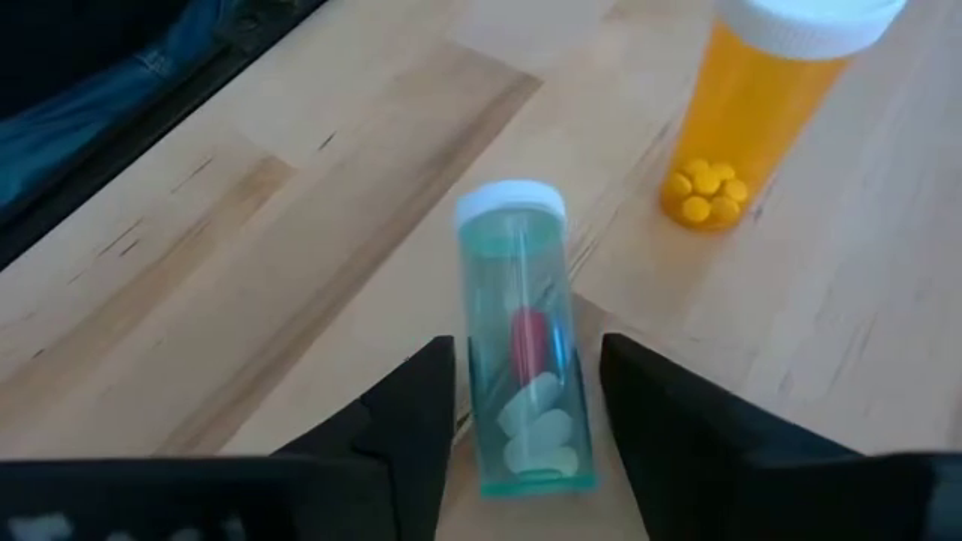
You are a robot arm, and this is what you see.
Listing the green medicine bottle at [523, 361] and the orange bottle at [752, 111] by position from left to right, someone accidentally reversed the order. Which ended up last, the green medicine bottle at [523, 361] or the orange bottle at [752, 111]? the green medicine bottle
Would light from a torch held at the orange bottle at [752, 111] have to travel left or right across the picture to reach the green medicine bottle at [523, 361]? left
